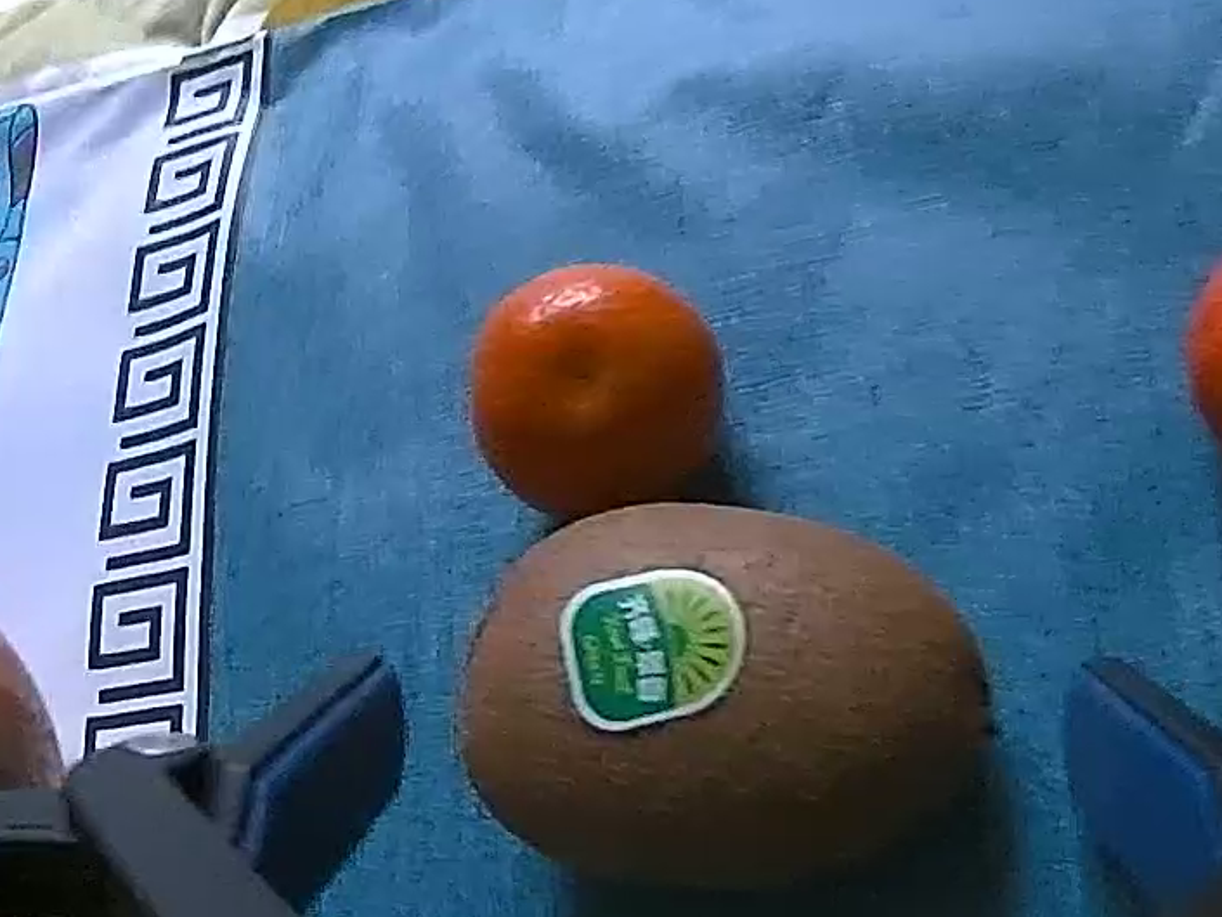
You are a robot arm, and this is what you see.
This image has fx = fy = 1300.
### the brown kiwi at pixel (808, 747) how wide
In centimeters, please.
~5.8 cm

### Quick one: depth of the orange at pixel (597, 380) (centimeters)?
~17.6 cm

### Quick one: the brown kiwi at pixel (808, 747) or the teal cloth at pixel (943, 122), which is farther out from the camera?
the teal cloth

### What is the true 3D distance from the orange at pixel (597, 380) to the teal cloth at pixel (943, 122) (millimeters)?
~81 mm

